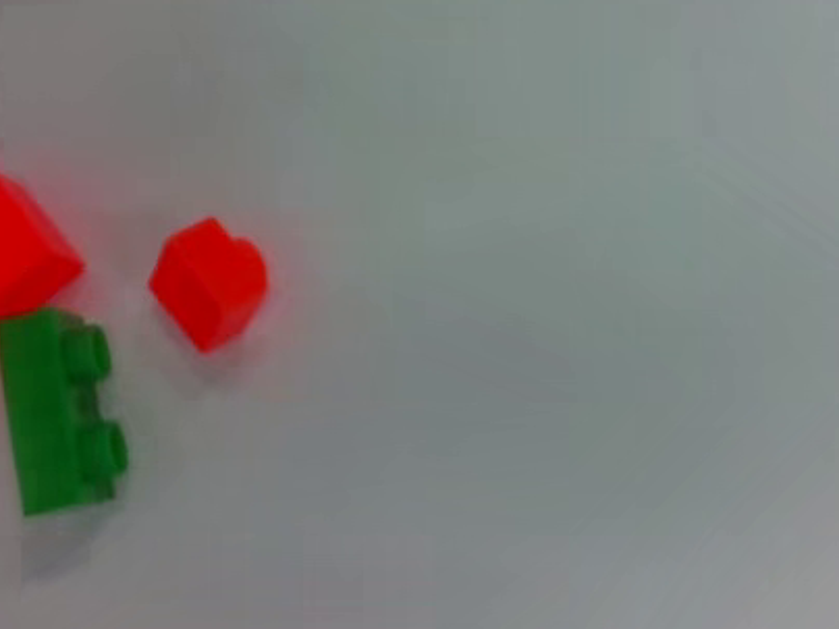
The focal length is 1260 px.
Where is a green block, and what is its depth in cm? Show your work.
Location: (69, 449)
Opposite edges: (45, 310), (79, 504)
Span in the image = sqrt((79 - 45)**2 + (504 - 310)**2) = 197 px
True span ~ 3.0 cm
Depth = focal length * true span / span in the image = 1260 * 3.0 / 197 = 19.2 cm
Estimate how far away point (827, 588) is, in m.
0.194
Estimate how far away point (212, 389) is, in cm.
20.8
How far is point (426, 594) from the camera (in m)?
0.200
